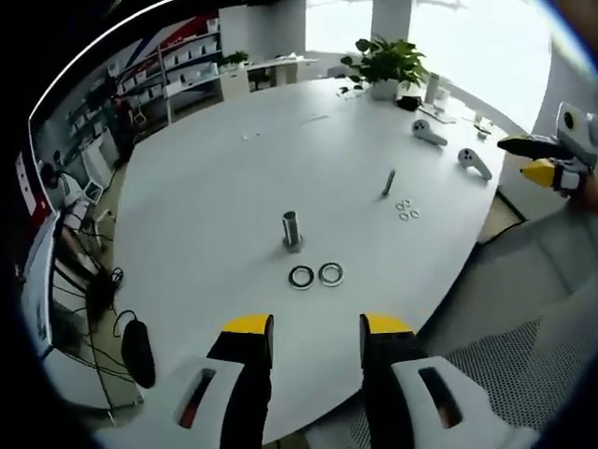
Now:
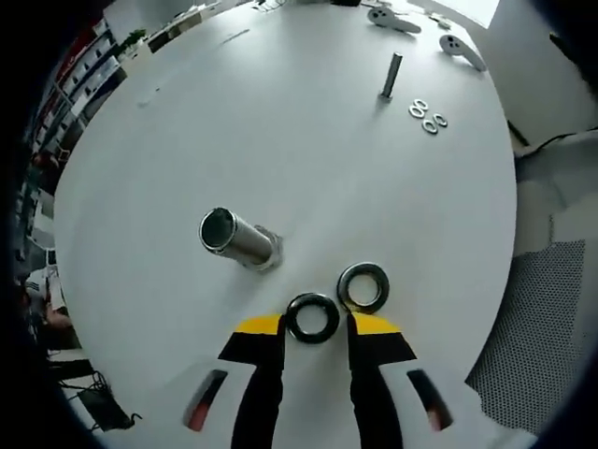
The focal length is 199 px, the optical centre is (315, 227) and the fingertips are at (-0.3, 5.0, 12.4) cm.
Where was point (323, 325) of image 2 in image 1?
[305, 281]
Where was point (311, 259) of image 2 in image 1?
[313, 254]
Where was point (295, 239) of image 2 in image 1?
[310, 244]
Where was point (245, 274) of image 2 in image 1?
[280, 250]
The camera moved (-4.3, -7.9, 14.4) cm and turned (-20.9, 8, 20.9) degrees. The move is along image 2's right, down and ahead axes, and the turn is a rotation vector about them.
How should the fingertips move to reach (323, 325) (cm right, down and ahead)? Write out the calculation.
In image 1: (305, 281)
Lens distortion: small
Without the rotation = (305, 281) rotated by (20.9, -8, -20.9) degrees = (284, 214)
Disparity in y = 214 - 325 = -111 px
Pixels from centre = 214 - 227 = -13 px
Depth = (focal length * move down - pixels from centre * move ahead) / disparity = (199 * (-7.9) - (-13) * 14.4) / (-111) = (-1572.1 - (-187.2)) / (-111) = -1384.9 / (-111) = 12.5 cm
Right of the camera ~ 0.6 cm
Down from the camera ~ 6.8 cm
From the fingertips = (right, down, depth) - fingertips = (0.6, 6.8, 12.5) - (-0.3, 5.0, 12.4) = (0.9, 1.8, 0.1) cm
Is that point where the fingertips would close? maybe
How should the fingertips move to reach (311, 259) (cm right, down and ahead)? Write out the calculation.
In image 1: (313, 254)
Lens distortion: small
Without the rotation = (313, 254) rotated by (20.9, -8, -20.9) degrees = (282, 186)
Disparity in y = 186 - 259 = -73 px
Pixels from centre = 186 - 227 = -41 px
Depth = (focal length * move down - pixels from centre * move ahead) / disparity = (199 * (-7.9) - (-41) * 14.4) / (-73) = (-1572.1 - (-590.4)) / (-73) = -981.7 / (-73) = 13.4 cm
Right of the camera = (x - centre x) * depth / focal length = (311 - 315) * 13.4 / 199 = -0.3 cm
Down from the camera = (y - centre y) * depth / focal length = (259 - 227) * 13.4 / 199 = 2.2 cm
From the fingertips = (right, down, depth) - fingertips = (-0.3, 2.2, 13.4) - (-0.3, 5.0, 12.4) = (0.0, -2.8, 1.0) cm
Is that point where the fingertips would close? no
